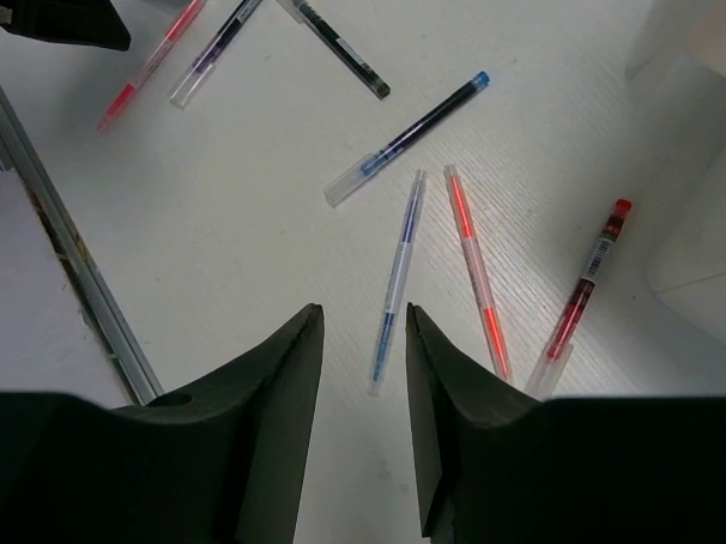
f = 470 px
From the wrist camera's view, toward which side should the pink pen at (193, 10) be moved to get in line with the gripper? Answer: right
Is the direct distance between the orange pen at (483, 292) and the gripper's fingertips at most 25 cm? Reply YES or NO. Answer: YES
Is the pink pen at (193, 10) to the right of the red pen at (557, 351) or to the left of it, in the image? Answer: left
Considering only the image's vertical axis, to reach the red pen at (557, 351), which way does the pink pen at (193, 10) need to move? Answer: down
